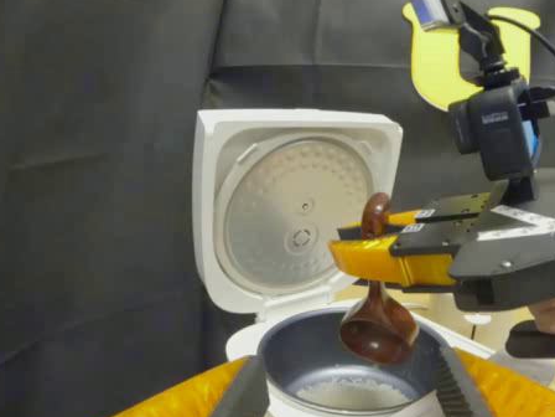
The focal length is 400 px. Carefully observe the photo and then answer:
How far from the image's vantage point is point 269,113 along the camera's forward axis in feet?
1.218

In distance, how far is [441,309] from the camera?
0.536 m

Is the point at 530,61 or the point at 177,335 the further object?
the point at 177,335

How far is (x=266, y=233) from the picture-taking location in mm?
421

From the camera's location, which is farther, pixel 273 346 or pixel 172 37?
pixel 172 37

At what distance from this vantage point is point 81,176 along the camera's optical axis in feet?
2.449

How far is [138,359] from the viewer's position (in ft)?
2.886

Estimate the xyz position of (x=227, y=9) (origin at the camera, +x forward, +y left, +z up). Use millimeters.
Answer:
(955, 160, 610)

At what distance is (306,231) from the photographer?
450 mm

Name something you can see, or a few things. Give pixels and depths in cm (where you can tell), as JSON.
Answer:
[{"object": "dark inner pot", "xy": [307, 356], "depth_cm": 46.6}, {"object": "wooden spoon", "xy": [378, 319]}]

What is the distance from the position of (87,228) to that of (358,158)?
1.995 ft

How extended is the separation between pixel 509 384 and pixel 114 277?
86.0 cm

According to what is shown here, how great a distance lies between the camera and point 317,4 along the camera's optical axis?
0.900m

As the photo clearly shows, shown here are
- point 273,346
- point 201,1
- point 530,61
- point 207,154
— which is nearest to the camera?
point 207,154

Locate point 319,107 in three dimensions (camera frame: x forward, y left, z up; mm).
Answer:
(929, -96, 278)

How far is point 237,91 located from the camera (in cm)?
97.3

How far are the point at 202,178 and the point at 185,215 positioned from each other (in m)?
0.655

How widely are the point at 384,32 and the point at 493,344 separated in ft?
2.690
